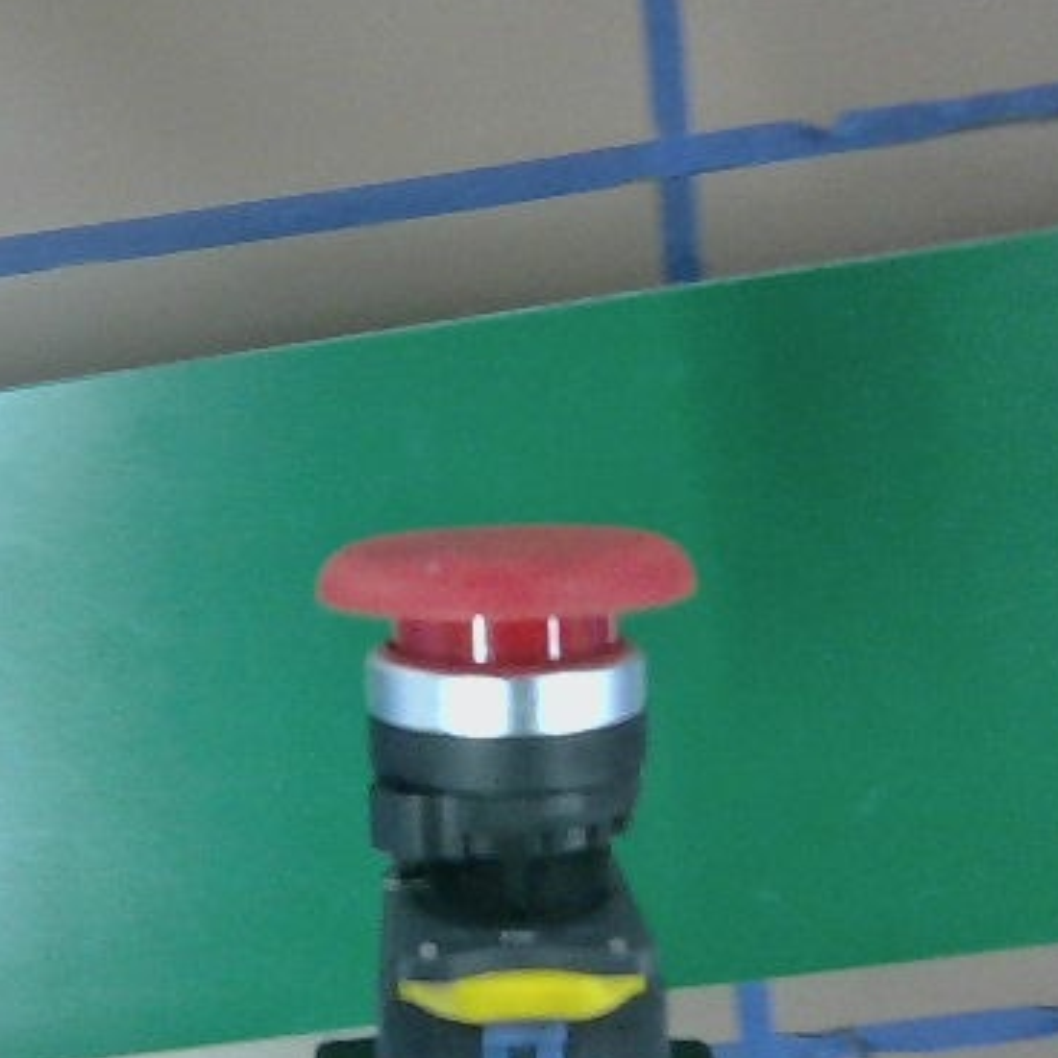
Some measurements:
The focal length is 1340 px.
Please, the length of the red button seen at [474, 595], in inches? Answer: 1.6 inches
